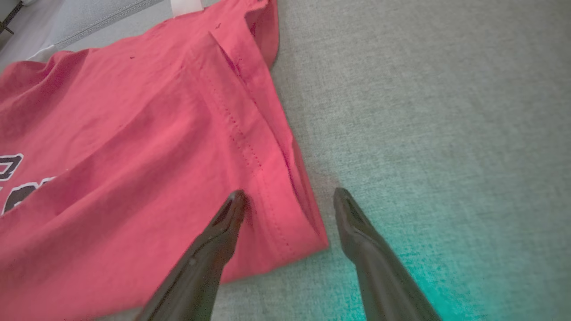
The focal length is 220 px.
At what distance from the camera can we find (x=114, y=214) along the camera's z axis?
0.116m

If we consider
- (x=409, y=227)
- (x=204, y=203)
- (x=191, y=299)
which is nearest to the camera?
(x=191, y=299)

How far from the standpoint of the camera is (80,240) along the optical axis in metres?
0.116

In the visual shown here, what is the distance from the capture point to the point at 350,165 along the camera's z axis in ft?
0.342

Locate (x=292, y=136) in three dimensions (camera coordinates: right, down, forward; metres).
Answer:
(0.003, -0.021, 0.109)

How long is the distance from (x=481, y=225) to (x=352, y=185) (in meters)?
0.052

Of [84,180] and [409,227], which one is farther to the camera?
[84,180]

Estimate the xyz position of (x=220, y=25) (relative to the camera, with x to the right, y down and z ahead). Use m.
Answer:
(-0.047, -0.112, 0.158)

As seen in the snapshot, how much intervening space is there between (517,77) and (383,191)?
0.300 feet

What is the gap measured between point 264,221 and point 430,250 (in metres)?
0.069

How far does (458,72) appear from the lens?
11.1 cm

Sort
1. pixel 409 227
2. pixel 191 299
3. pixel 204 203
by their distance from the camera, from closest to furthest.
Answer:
1. pixel 191 299
2. pixel 409 227
3. pixel 204 203

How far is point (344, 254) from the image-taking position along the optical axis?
0.303 ft

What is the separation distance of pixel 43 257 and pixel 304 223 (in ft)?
0.482

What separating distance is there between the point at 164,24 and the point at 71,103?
0.326ft

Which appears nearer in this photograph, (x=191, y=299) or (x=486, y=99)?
(x=191, y=299)

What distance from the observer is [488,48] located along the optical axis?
113 millimetres

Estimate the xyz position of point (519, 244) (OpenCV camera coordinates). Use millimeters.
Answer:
(90, 25, 80)

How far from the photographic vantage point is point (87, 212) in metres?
0.114

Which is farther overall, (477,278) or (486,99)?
(486,99)

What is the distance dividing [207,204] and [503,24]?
19.3cm

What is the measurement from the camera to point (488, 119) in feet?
0.323

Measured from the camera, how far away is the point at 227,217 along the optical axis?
9.0 cm
